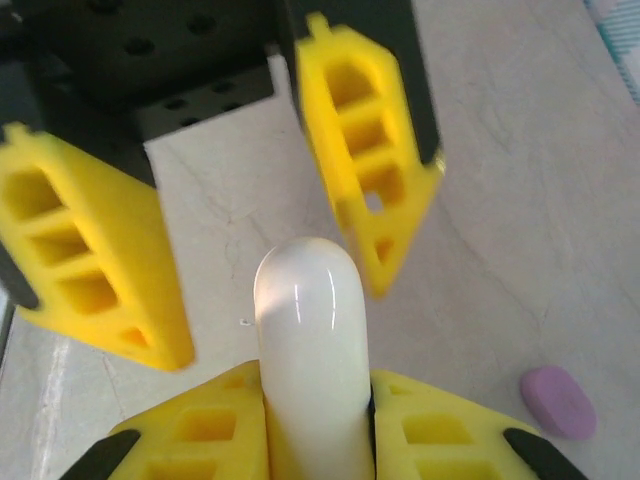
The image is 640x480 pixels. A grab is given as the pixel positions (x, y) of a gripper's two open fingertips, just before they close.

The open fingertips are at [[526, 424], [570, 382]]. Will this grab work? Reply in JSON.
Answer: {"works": true}

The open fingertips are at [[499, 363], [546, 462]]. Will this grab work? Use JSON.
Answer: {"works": false, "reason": "slips"}

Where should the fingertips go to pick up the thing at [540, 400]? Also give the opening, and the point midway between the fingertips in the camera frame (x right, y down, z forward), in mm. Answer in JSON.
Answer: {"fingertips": [[517, 361], [584, 445]], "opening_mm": 81, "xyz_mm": [199, 136, 331]}

